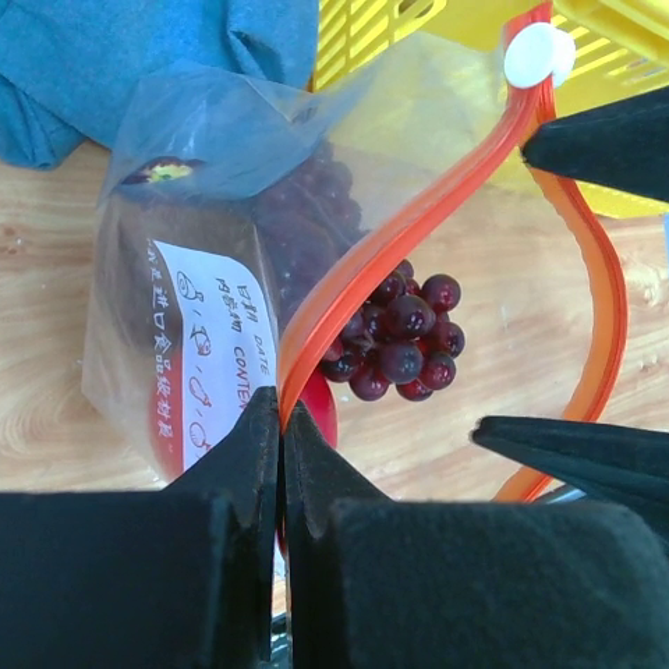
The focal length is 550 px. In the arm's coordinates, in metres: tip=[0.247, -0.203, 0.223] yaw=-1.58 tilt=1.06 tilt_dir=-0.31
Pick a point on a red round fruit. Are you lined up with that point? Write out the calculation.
Red round fruit: at (439, 289)
Spot straight below the gripper: (123, 400)
Error right in the image ≈ 0.102 m
Error up in the image ≈ 0.052 m
Image right, in the arm's axes = (cos(yaw), sin(yaw)) = (cos(-1.58), sin(-1.58)) = (-0.009, -1.000)
Image up, in the arm's axes = (-sin(yaw), cos(yaw)) = (1.000, -0.009)
Move = error right × image right + error up × image up = 0.102 × (-0.009, -1.000) + 0.052 × (1.000, -0.009) = (0.051, -0.102) m
Goal = tip + move = (0.247, -0.203) + (0.051, -0.102) = (0.298, -0.305) m
Length of the move = √(0.051² + (-0.102)²) = 0.114 m
Lined up (within 0.02 m)? 0.114 ≥ 0.02, so no
